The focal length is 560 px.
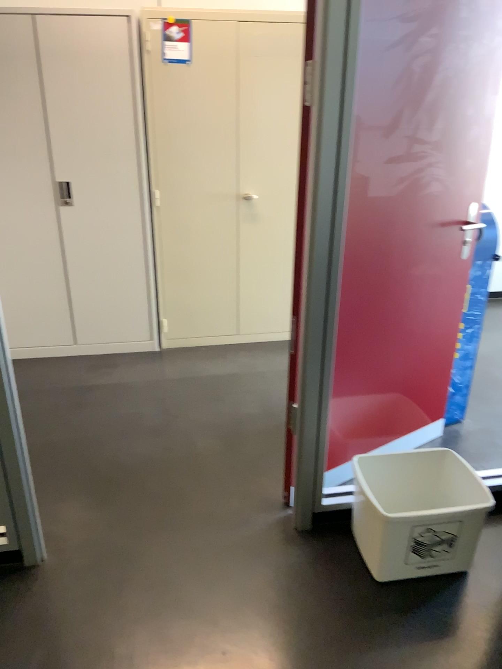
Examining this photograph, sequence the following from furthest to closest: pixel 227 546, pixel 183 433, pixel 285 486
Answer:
pixel 183 433 → pixel 285 486 → pixel 227 546

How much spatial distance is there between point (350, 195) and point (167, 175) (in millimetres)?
1567

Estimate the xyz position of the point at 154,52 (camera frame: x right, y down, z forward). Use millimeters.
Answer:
(-498, -1432, 2908)

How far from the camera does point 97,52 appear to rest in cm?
285

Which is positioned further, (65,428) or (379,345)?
(65,428)

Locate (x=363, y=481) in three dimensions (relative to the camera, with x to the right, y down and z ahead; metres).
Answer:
(0.43, 0.58, 2.09)

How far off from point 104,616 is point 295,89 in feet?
9.00

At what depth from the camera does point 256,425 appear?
2.78 m

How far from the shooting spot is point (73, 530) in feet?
6.89

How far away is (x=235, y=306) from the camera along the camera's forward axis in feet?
11.8

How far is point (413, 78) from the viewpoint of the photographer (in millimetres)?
1881

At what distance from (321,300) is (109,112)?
186 centimetres

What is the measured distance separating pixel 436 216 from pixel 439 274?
27 centimetres

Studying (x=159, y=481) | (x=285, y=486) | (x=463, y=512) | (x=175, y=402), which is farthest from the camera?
(x=175, y=402)

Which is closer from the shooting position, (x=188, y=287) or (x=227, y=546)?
(x=227, y=546)

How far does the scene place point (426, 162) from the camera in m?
2.06

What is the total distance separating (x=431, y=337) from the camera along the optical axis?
8.07ft

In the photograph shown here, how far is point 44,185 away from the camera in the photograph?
3053 mm

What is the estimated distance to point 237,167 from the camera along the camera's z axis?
325cm

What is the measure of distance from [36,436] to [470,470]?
1.93 m

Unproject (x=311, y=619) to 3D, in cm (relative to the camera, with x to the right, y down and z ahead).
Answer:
(19, 92, 177)

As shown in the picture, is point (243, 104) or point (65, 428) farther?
point (243, 104)

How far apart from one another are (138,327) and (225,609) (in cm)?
202
